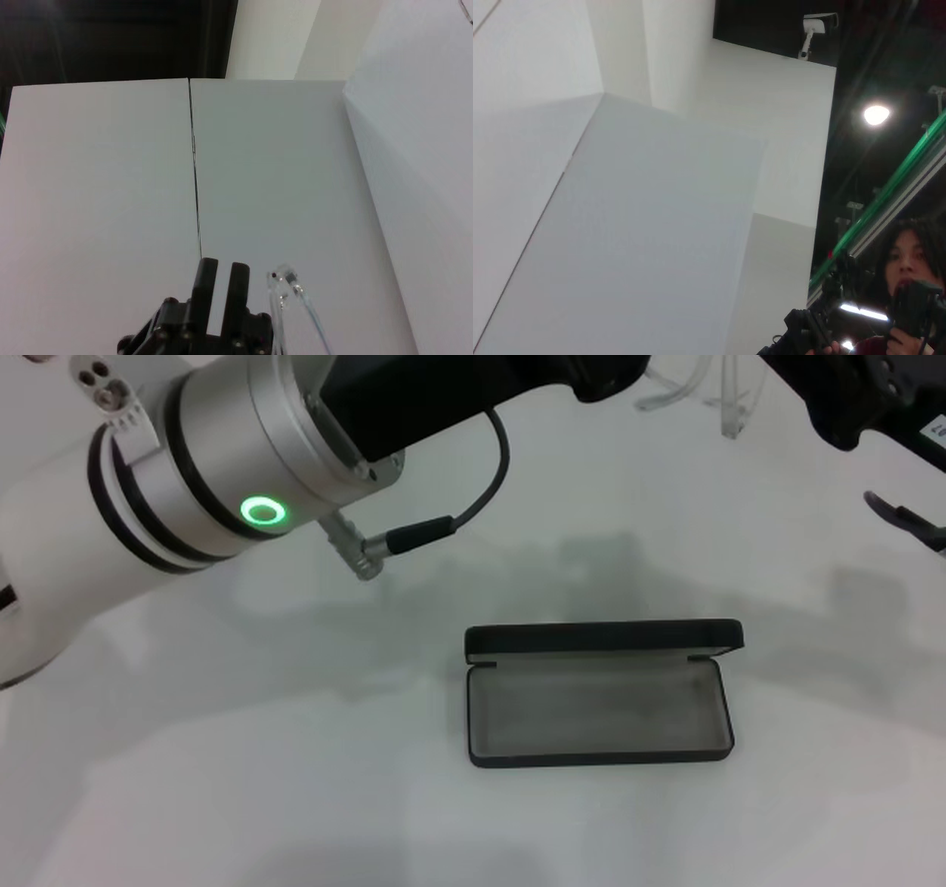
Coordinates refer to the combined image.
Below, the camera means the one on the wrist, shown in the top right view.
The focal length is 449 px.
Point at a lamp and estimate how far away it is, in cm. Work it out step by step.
Pixel: (875, 115)
Endpoints: (876, 105), (876, 125)
Size in pixels = 125 − 105 = 20 px
Actual size ≈ 16.8 cm
Depth = focal length × actual size ÷ size in pixels = 449 × 16.8 ÷ 20 = 377.2 cm
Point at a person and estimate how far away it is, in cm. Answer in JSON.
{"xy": [909, 259], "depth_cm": 109.3}
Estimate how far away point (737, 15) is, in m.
2.73
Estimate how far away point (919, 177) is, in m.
3.54
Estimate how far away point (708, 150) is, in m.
1.01
